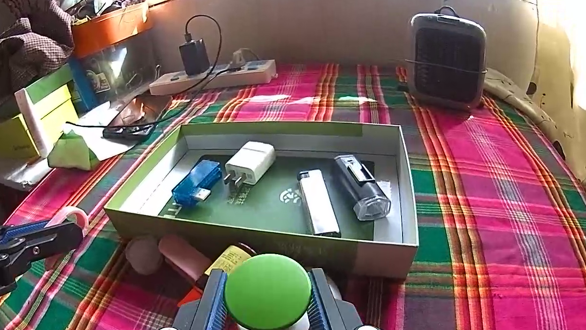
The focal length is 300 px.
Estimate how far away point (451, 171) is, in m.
0.25
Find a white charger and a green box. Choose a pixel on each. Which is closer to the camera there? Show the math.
White charger: pixel (250, 162), depth ≈ 27.1 cm
Green box: pixel (370, 257), depth ≈ 17.2 cm
Comparison: 17.2 < 27.1
Closer: green box
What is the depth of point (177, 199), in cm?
26.6
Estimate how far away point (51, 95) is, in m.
0.49
